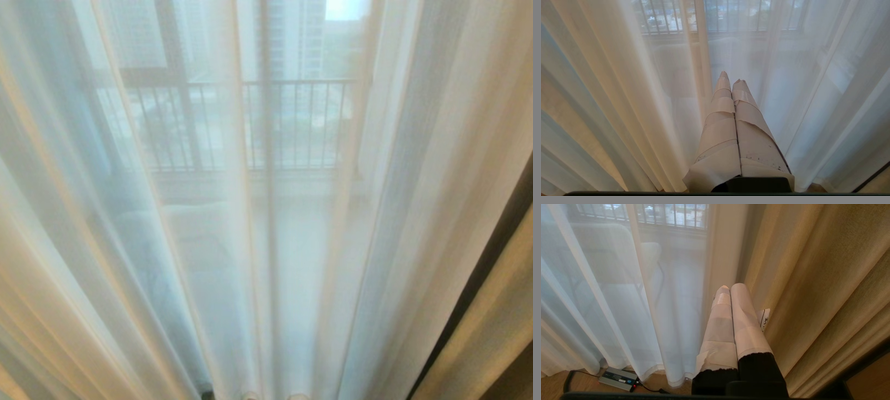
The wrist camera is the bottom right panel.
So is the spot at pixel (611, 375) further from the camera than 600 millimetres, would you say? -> yes
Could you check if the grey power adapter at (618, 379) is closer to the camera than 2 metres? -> yes
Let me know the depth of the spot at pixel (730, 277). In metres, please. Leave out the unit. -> 0.503
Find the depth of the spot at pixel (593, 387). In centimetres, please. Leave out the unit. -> 100.8
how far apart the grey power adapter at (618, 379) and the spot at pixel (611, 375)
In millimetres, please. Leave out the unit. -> 52
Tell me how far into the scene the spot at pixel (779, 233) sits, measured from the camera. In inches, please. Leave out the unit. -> 14.7
